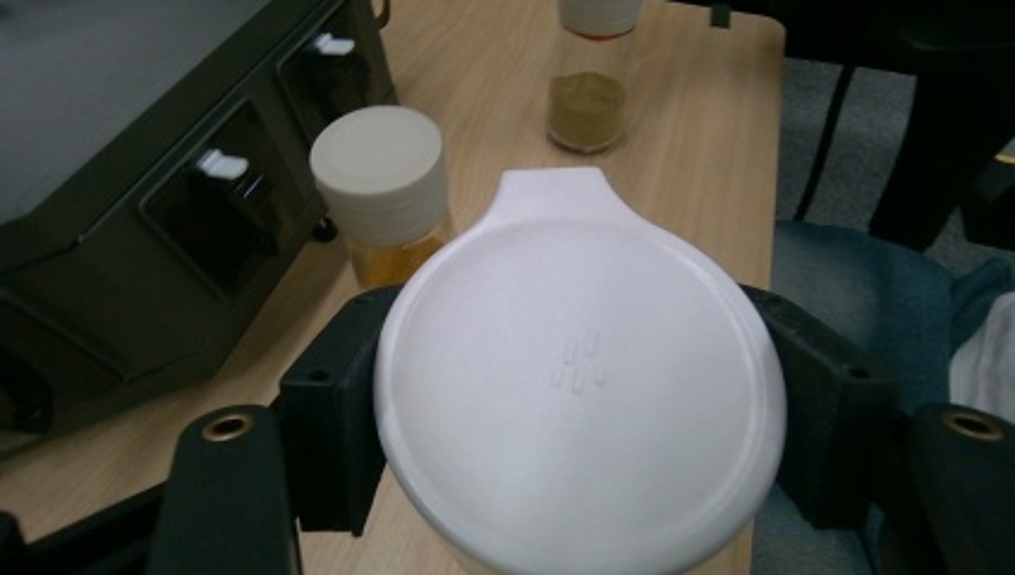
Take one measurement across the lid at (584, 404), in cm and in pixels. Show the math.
Actual size ≈ 6.2 cm
Endpoints: (426, 264), (733, 535)
Size in the image = √((733 - 426)² + (535 - 264)²) = 409 px
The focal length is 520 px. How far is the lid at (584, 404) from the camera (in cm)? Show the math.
Depth = focal length × actual size / size in the image = 520 × 6.2 / 409 = 7.9 cm
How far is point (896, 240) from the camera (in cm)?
54.2
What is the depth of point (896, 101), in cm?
144.0
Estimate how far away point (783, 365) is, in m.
0.082
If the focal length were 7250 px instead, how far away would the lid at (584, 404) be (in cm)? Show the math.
Depth = focal length × actual size / size in the image = 7250 × 6.2 / 409 = 109.9 cm
